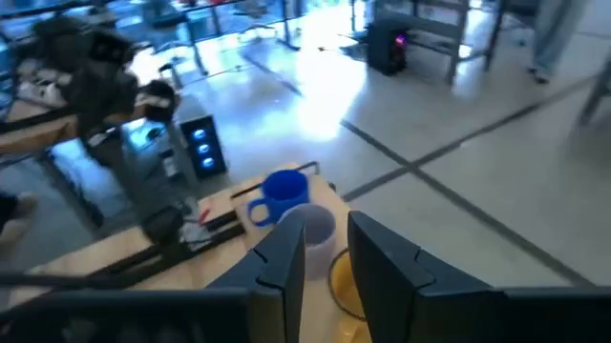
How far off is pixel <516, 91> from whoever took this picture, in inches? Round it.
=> Approximately 118 in
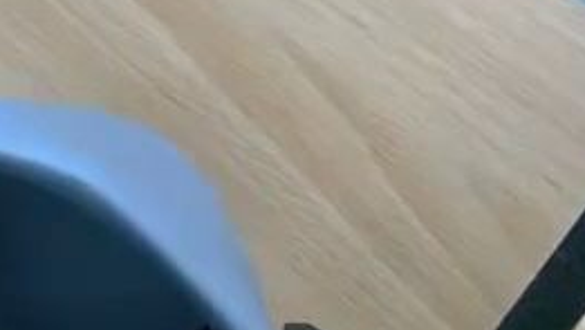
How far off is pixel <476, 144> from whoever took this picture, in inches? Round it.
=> Approximately 7 in
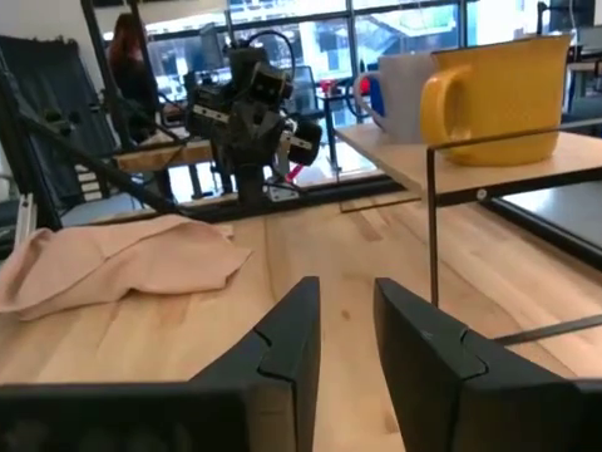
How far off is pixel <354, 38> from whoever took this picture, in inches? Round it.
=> Approximately 161 in
